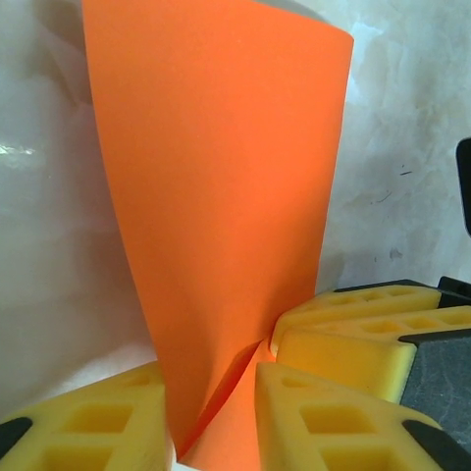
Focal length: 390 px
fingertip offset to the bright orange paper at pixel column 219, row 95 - right by 0 cm / up by 6 cm / forward by 4 cm
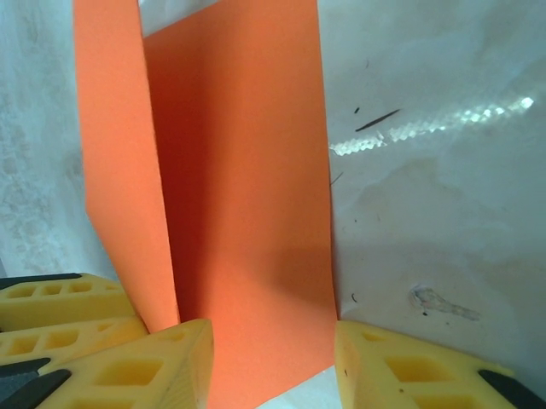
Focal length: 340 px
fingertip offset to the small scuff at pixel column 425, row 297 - right by 3 cm / up by 2 cm / back by 1 cm
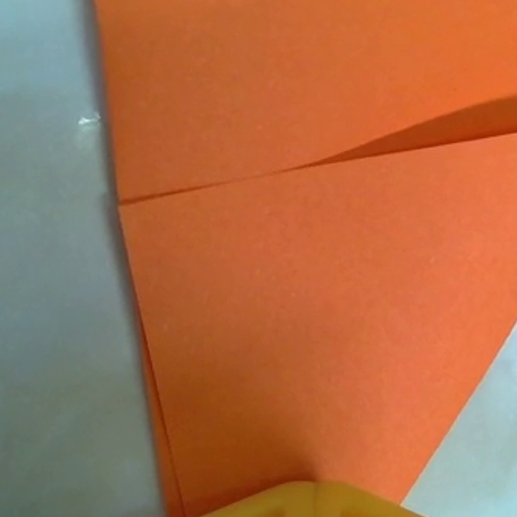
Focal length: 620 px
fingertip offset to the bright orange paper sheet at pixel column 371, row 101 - right by 1 cm / up by 6 cm / forward by 2 cm
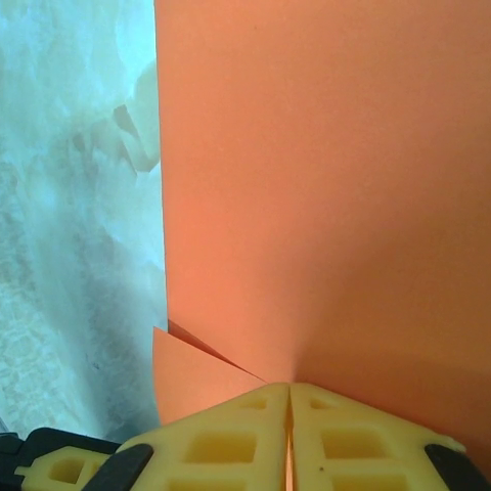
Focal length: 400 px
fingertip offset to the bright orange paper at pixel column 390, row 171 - right by 2 cm / up by 6 cm / back by 0 cm
